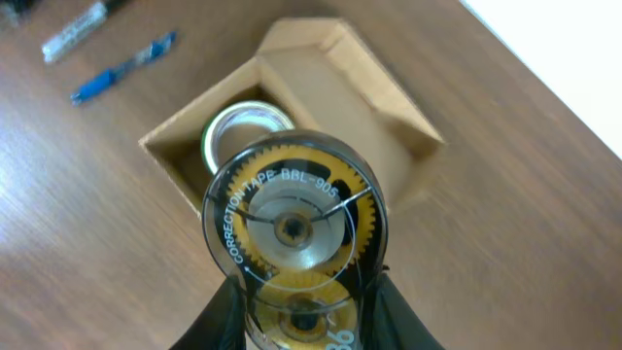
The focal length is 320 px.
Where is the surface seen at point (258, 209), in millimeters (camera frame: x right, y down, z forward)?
(-13, 10, 85)

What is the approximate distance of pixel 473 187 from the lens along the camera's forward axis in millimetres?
413

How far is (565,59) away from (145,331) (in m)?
0.61

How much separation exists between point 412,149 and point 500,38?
0.710 ft

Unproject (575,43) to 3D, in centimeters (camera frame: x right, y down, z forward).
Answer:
(32.8, -16.0, 38.3)

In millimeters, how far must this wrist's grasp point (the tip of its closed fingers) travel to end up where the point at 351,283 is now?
18

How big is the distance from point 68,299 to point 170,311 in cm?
11.0

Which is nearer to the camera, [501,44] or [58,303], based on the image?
[58,303]

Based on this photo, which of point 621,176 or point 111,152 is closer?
point 111,152

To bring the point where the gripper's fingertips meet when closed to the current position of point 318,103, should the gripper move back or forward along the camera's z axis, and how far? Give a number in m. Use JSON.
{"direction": "forward", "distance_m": 0.227}

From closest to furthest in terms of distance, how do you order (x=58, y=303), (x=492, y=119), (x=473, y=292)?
(x=58, y=303)
(x=473, y=292)
(x=492, y=119)

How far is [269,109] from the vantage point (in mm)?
316

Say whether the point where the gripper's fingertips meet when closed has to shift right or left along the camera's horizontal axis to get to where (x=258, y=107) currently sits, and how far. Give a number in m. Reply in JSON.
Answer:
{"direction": "left", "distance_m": 0.050}

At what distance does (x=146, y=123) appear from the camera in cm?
37.5

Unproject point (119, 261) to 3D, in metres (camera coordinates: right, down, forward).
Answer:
(-0.215, 0.099, 0.355)

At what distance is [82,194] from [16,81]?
0.15 m

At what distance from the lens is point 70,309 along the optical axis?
34.4 cm

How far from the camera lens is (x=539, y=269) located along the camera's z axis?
41.1 cm

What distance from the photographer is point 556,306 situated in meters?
0.41

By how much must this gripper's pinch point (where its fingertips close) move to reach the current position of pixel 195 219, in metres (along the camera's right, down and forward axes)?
(-0.131, 0.018, 0.274)

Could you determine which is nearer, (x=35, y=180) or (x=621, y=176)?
(x=35, y=180)

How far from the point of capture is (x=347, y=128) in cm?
33.6

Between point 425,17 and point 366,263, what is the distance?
0.45 meters

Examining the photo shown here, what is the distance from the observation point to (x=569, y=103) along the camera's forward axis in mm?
444

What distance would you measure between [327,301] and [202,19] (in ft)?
1.35

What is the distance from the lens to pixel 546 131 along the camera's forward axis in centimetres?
43.4

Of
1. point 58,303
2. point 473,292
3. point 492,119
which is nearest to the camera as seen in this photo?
point 58,303
